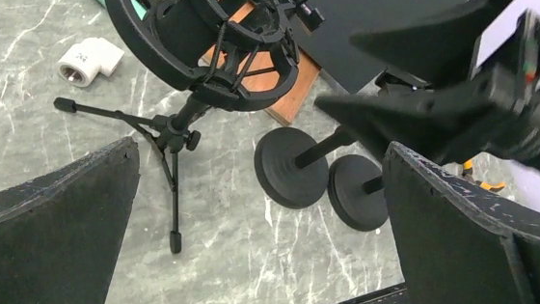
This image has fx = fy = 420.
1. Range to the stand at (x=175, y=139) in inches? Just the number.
16.3
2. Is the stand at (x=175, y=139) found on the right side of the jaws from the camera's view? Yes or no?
No.
